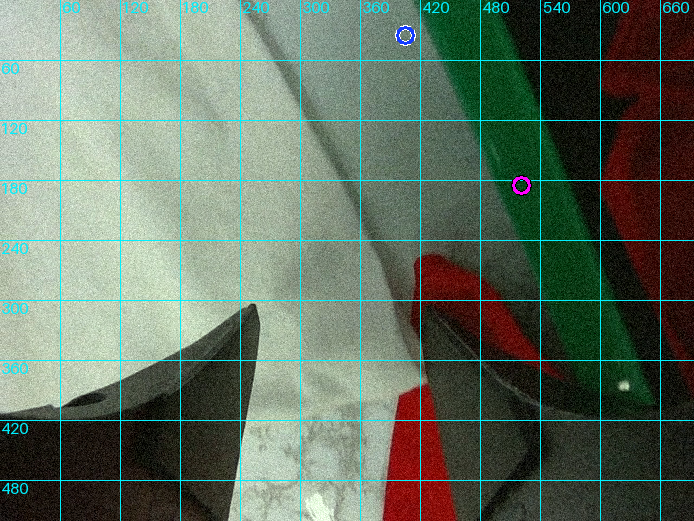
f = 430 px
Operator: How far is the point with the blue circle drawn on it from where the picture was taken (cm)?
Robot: ~13.0 cm
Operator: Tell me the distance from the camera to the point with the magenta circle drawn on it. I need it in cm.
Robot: ~8.2 cm
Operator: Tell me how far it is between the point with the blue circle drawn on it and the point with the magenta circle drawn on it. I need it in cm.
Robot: ~7.5 cm
